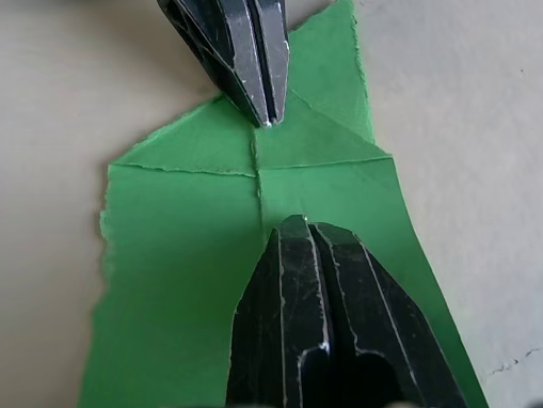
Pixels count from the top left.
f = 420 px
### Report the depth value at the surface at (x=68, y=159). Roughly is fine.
About 0.10 metres

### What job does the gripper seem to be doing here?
It seems to be handling or folding a piece of green paper.

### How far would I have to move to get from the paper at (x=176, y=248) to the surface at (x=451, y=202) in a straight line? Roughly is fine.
About 0.07 metres

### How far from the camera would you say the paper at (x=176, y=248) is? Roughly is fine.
About 0.10 metres

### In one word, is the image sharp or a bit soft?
Soft

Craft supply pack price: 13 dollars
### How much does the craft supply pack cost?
The craft supply pack costs 13 dollars.

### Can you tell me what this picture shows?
Two black, pointed gripper fingers are positioned over a creased piece of green paper with torn edges on a pale surface.

